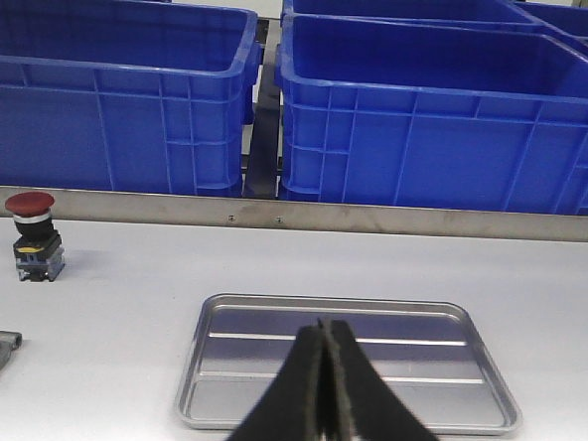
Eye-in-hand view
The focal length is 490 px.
Query: My fingers vs the silver tray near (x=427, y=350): how far apart, left to right, in centimetres? Roughly is fine. Positive means right.
Result: +9
Query: Still short of the silver tray after the jaws advance 50 centimetres straight ahead?
Result: No
